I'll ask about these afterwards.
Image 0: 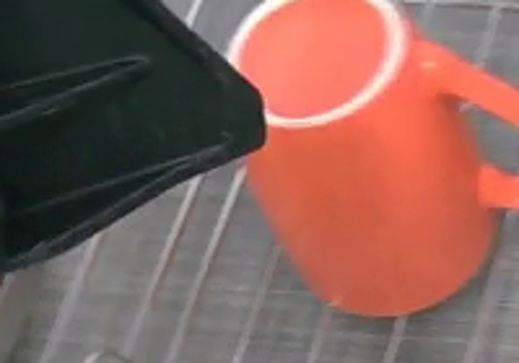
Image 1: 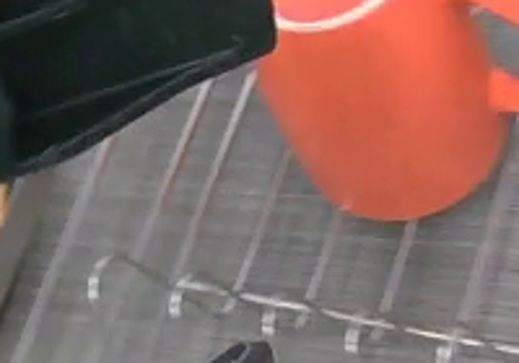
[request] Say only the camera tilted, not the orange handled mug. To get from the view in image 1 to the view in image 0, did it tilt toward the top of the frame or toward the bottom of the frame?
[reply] toward the top of the frame
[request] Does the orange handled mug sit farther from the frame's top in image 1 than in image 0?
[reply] no
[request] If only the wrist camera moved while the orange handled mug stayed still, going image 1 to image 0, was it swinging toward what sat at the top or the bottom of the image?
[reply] the top
